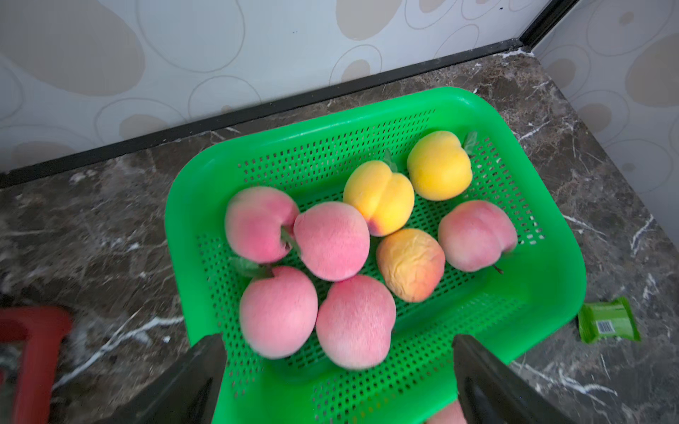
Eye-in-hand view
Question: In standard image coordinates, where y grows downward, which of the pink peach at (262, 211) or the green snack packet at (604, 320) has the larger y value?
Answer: the green snack packet

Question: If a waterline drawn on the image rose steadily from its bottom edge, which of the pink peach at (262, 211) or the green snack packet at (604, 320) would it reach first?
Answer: the green snack packet

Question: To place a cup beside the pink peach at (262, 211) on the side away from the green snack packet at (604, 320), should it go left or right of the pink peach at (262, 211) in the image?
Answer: left

